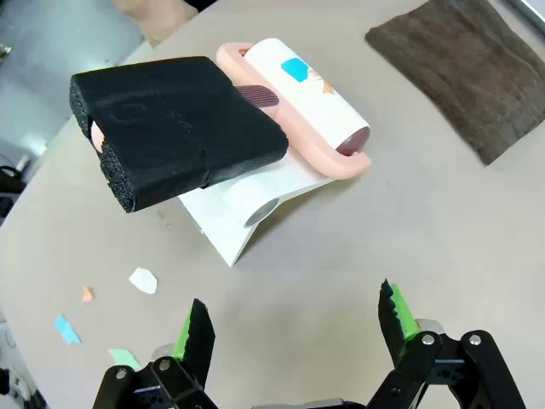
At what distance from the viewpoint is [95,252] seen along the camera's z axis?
0.875ft

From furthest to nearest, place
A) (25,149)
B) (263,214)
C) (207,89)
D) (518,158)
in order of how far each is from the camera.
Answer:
(25,149)
(518,158)
(263,214)
(207,89)

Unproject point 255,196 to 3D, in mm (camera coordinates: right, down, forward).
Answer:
(-11, -12, 153)

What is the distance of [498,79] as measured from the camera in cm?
21.5

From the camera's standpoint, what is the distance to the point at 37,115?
3.416ft

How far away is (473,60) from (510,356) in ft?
0.905

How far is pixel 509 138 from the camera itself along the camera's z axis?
0.684 ft

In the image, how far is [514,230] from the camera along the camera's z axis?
213 mm

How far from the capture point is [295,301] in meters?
0.236

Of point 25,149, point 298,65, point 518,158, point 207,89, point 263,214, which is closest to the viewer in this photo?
point 207,89

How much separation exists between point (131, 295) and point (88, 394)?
143 mm

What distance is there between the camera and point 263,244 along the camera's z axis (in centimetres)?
24.4

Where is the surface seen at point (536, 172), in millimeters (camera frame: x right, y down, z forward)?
(241, -45, 214)

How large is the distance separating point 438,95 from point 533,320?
22.3 centimetres

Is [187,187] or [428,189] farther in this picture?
[428,189]

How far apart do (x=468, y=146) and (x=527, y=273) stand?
0.412 ft

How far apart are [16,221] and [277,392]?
36.9 cm

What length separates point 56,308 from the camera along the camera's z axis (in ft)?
0.884

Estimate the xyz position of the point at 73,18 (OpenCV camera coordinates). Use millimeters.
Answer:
(-780, -768, 794)

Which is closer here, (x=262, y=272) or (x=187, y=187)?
(x=187, y=187)

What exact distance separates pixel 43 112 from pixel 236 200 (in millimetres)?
1465

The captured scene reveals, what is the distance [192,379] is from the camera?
0.084 m

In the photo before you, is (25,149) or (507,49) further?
(25,149)
